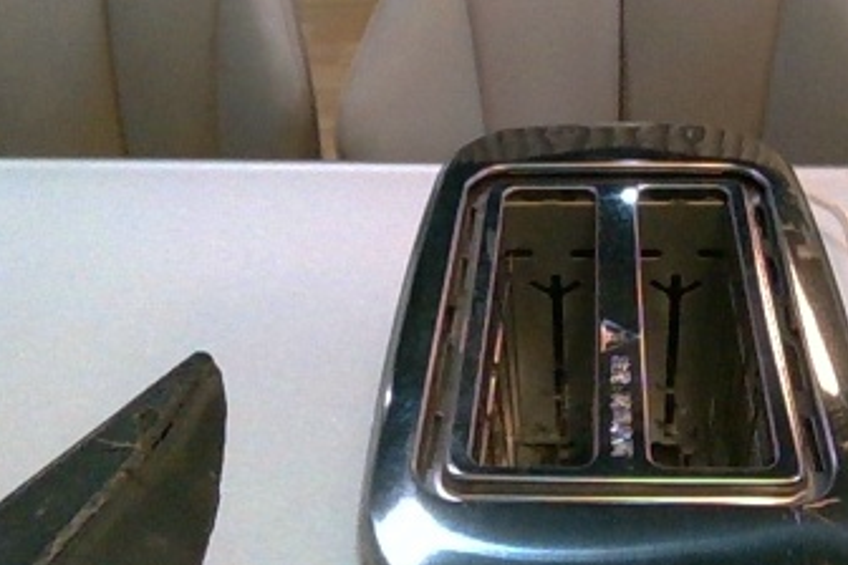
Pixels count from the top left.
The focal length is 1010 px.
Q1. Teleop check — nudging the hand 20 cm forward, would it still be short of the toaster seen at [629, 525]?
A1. No.

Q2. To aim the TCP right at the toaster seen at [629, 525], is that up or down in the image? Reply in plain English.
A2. Down.

